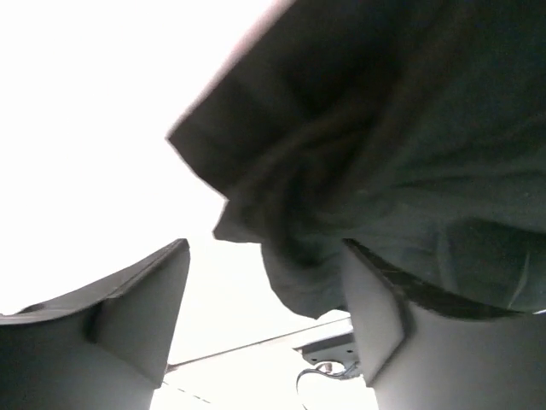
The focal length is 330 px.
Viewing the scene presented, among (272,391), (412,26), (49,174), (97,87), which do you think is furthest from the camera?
(272,391)

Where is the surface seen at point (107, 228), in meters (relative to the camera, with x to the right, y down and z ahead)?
(-0.111, 0.012, 0.219)

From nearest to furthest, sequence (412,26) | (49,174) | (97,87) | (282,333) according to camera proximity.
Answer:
(412,26)
(97,87)
(49,174)
(282,333)

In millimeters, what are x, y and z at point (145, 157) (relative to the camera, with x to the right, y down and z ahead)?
(-69, -28, 177)

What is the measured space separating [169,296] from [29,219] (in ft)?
0.515

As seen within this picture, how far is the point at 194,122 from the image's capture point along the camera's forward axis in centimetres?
15.9

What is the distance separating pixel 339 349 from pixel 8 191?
296mm

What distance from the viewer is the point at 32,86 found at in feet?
0.498

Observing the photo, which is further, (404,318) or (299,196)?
(299,196)

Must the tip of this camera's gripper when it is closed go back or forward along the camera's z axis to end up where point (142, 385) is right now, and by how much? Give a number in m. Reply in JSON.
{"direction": "back", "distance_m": 0.048}

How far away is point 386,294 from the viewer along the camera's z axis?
88mm

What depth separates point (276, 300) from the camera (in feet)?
0.883

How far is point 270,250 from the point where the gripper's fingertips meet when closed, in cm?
3.2

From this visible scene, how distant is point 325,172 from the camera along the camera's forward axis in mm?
157

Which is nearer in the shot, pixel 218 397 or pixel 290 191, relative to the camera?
pixel 290 191

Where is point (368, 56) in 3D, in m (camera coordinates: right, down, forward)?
(0.037, -0.060, 0.131)

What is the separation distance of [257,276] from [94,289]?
0.535 feet

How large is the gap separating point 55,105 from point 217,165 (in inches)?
3.21

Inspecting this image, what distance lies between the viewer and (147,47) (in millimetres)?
136

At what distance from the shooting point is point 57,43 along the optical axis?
0.452 ft

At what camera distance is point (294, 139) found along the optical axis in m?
0.152

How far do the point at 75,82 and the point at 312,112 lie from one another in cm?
10.8

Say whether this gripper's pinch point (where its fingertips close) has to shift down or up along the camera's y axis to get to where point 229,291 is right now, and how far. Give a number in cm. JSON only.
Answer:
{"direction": "down", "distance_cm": 4.9}

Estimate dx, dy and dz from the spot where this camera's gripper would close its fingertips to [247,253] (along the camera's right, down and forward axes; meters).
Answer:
(-0.013, 0.013, 0.079)

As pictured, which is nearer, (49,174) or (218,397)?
(49,174)

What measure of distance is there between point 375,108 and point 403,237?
0.085 meters

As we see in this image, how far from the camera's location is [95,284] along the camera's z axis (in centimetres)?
9.4
